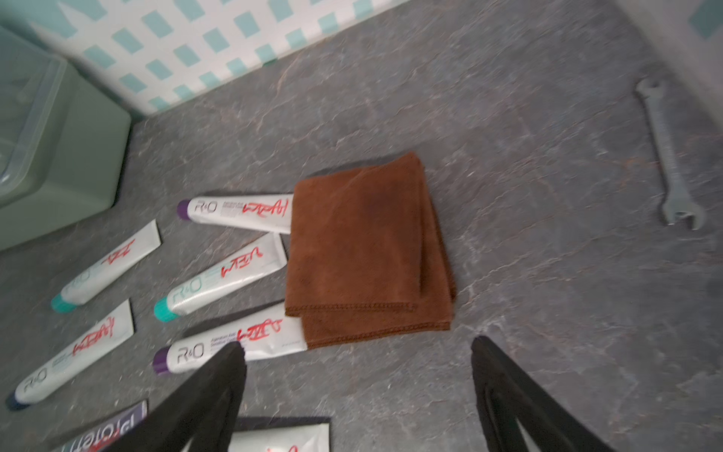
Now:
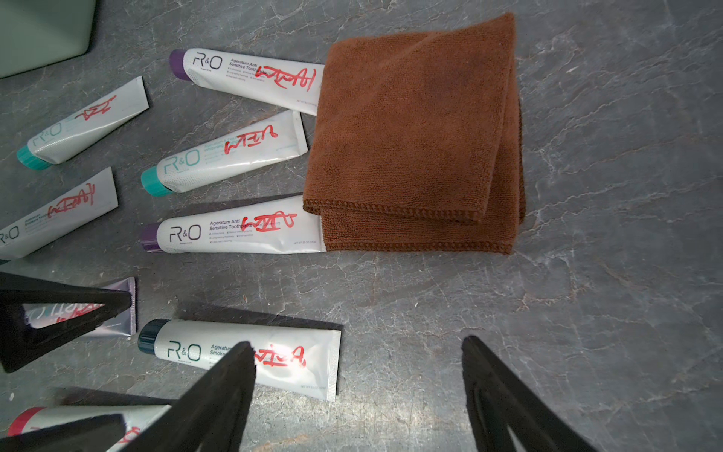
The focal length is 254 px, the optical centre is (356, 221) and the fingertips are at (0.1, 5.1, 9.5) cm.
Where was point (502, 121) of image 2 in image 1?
[420, 227]
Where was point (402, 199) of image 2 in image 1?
[359, 297]
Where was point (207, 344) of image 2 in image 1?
out of view
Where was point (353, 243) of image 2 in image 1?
[327, 339]
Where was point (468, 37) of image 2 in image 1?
[387, 171]
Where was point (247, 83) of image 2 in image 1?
[237, 218]
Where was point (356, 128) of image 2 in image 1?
[319, 244]
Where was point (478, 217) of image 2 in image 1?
[414, 306]
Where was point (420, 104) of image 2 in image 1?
[363, 220]
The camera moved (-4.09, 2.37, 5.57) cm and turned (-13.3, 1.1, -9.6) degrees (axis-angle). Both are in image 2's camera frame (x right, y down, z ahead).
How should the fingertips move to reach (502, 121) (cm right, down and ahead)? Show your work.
Match in image 1: (420, 227)
Lens distortion: small
Without the rotation = (420, 227) rotated by (13.3, -1.1, 9.6) degrees = (419, 178)
Disparity in x = 419 − 502 = -83 px
Pixels from centre = 419 − 356 = 63 px
Depth = (focal length × move right − pixels from centre × move ahead) ÷ disparity = (254 × (-4.09) − 63 × 5.57) ÷ (-83) = (-1038.86 − 350.91) ÷ (-83) = -1389.77 ÷ (-83) = 16.7 cm
Right of the camera ≈ 9.7 cm
Down from the camera ≈ -6.1 cm
From the fingertips = (right, down, depth) − fingertips = (9.7, -6.1, 16.7) − (0.1, 5.1, 9.5) = (9.6, -11.2, 7.2) cm
If I closed now, would that point be between the fingertips? no
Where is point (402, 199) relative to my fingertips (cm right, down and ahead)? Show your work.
Match in image 1: (359, 297)
Lens distortion: small
Without the rotation = (359, 297) rotated by (13.3, -1.1, 9.6) degrees = (347, 235)
Disparity in x = 347 − 402 = -55 px
Pixels from centre = 347 − 356 = -9 px
Depth = (focal length × move right − pixels from centre × move ahead) ÷ disparity = (254 × (-4.09) − (-9) × 5.57) ÷ (-55) = (-1038.86 − (-50.13)) ÷ (-55) = -988.73 ÷ (-55) = 18.0 cm
Right of the camera ≈ 3.3 cm
Down from the camera ≈ -1.4 cm
From the fingertips = (right, down, depth) − fingertips = (3.3, -1.4, 18.0) − (0.1, 5.1, 9.5) = (3.2, -6.5, 8.5) cm
If I closed now, would that point be between the fingertips? no
